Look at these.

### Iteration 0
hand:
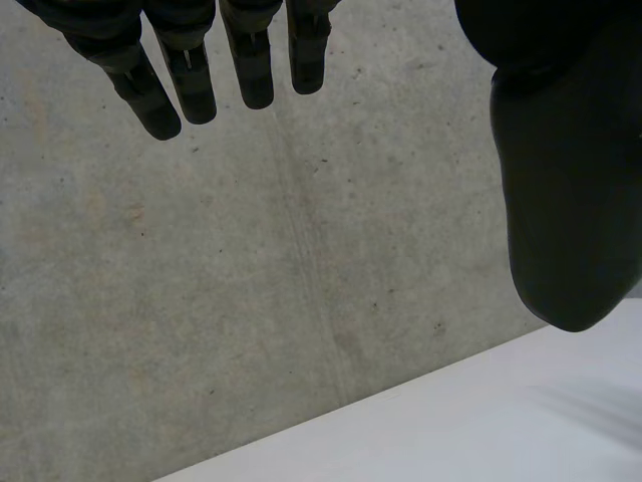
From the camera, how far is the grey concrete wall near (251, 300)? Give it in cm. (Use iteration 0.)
65.5 cm.


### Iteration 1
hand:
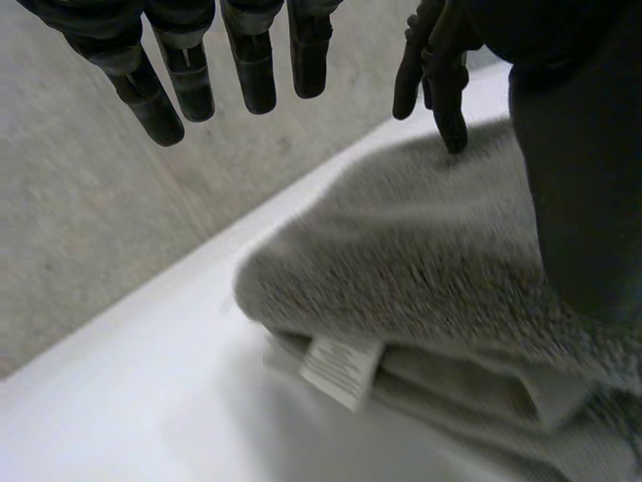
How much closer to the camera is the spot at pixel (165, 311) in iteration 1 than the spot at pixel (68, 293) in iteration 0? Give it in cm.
14.8 cm.

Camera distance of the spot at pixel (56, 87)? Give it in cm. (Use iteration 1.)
54.5 cm.

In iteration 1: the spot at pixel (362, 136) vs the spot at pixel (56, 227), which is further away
The spot at pixel (362, 136).

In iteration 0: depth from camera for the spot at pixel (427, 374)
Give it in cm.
72.6 cm.

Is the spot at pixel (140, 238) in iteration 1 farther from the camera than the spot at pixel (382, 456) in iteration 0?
Yes.

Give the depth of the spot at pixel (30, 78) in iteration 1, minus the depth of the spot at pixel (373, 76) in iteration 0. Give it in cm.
-19.7 cm.

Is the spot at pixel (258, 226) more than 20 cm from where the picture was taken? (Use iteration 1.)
Yes.

